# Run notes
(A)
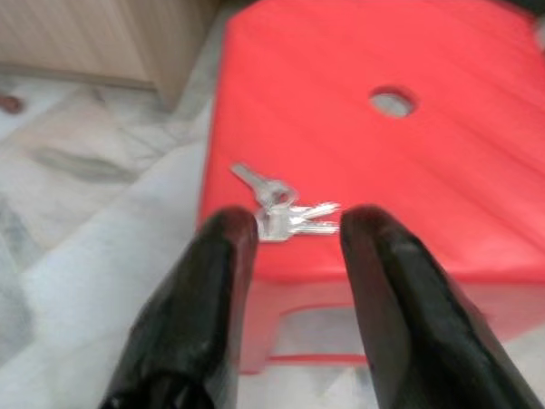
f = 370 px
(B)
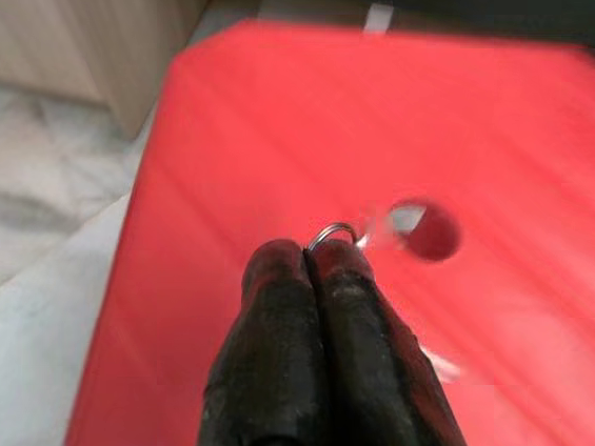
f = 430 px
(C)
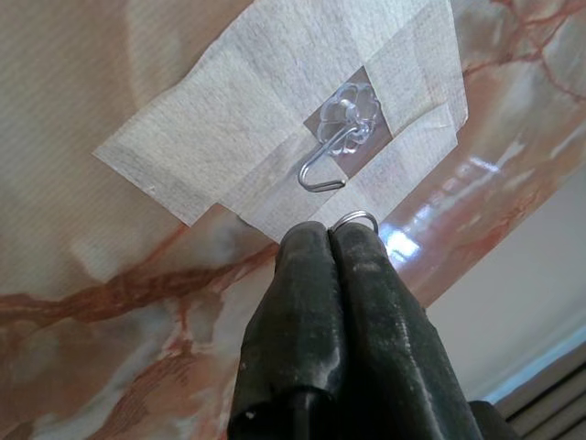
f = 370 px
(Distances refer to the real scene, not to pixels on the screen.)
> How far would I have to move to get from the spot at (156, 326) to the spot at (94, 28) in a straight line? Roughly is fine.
Approximately 9 centimeters.
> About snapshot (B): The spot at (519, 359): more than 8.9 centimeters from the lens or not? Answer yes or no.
yes
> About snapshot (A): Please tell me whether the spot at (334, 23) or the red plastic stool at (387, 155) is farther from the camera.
The farther one is the spot at (334, 23).
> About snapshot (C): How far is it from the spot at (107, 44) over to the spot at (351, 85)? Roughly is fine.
That's roughly 6 centimeters.
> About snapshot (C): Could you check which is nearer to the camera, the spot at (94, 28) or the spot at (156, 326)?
I'd say the spot at (94, 28).
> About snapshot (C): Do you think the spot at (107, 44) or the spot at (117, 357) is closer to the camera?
The spot at (107, 44).
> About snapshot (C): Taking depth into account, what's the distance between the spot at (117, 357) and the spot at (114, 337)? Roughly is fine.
It comes to 1 centimeter.
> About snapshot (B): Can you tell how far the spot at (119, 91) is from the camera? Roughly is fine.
About 65 centimeters.
